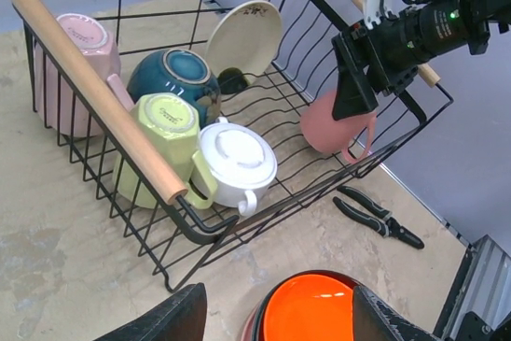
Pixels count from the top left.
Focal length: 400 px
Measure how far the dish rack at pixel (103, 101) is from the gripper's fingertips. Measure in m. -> 0.227 metres
